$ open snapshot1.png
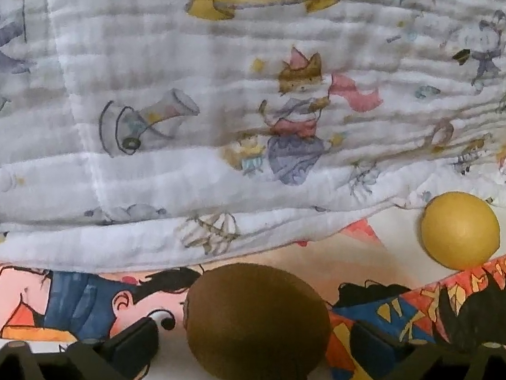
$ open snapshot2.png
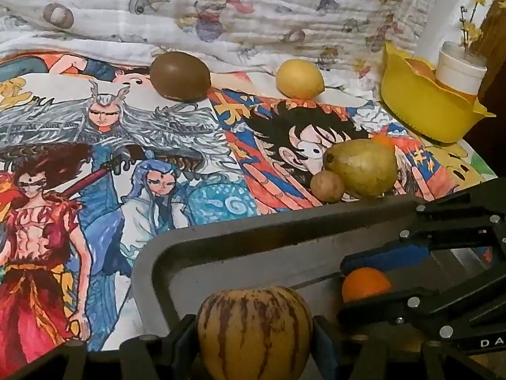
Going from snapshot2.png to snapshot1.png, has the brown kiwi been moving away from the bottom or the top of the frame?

the top

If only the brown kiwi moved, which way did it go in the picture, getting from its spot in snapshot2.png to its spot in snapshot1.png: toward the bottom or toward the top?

toward the bottom

